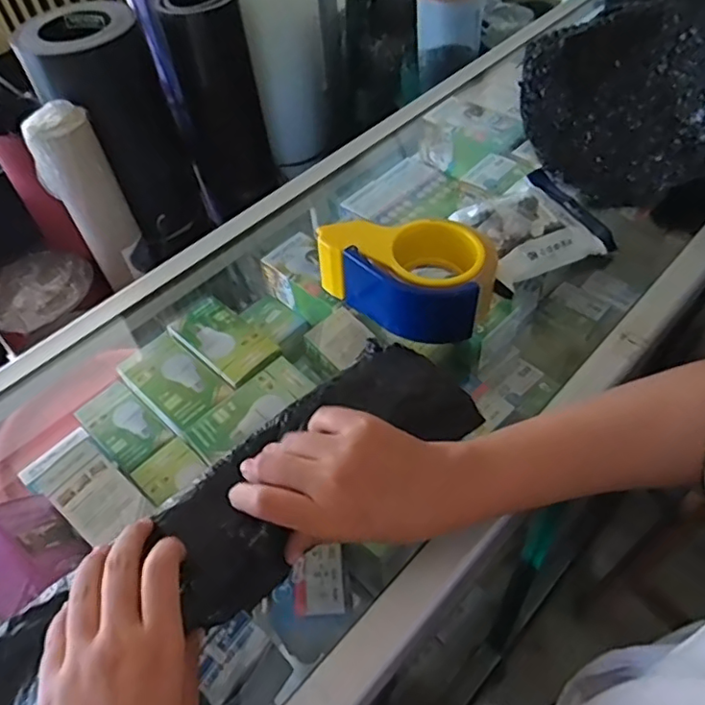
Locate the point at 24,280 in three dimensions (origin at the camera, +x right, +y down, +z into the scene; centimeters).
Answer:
(-78.1, -17.1, 142.6)

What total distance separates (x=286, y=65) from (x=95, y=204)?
64.1cm

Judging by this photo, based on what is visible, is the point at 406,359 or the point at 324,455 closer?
the point at 324,455

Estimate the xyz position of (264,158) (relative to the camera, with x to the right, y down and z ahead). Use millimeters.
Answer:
(-217, -481, 1467)

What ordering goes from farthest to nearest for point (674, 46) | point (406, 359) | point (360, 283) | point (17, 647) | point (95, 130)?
point (95, 130)
point (674, 46)
point (360, 283)
point (406, 359)
point (17, 647)

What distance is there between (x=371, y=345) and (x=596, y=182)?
0.33m

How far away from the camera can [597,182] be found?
60.8cm

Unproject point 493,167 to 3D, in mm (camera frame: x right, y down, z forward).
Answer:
(156, -205, 658)

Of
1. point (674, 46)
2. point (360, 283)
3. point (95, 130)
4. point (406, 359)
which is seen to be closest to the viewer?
point (406, 359)

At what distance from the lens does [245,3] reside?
4.674 ft

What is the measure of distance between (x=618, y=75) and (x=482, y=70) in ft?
0.65

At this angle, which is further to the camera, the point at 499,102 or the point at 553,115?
the point at 499,102

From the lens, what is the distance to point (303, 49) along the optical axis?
60.87 inches

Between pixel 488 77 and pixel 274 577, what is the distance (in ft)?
2.27

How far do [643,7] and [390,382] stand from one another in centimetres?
55.9

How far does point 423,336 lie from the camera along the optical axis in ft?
1.59

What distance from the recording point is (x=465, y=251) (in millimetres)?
499

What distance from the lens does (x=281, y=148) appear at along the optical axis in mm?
1611

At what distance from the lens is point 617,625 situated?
1.31 meters

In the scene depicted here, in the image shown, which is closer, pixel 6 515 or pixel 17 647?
pixel 17 647

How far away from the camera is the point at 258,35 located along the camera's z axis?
1465 millimetres

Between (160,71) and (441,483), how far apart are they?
1.38 meters

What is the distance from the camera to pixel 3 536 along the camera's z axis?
48.9 centimetres
